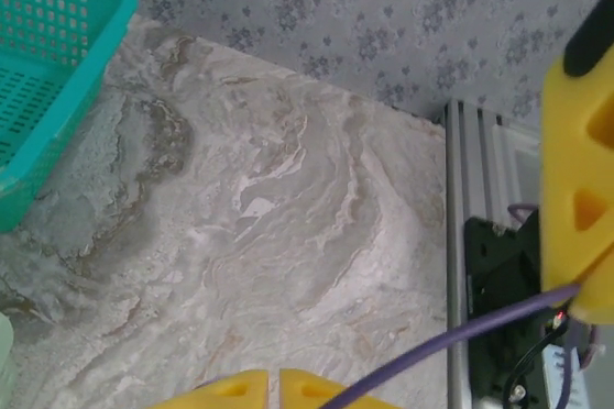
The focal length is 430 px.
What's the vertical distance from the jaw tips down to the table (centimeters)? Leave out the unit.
24.0
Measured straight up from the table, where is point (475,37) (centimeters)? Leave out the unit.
8.7
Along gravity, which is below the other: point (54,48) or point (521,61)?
point (54,48)
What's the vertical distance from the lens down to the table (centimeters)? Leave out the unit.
33.4
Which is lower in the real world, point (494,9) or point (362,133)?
point (362,133)
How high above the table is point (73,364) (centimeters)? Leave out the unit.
0.0
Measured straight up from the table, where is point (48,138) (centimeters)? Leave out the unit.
10.5
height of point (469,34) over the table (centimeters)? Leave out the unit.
8.7
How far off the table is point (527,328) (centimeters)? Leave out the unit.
2.7
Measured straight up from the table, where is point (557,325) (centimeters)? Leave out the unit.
2.7
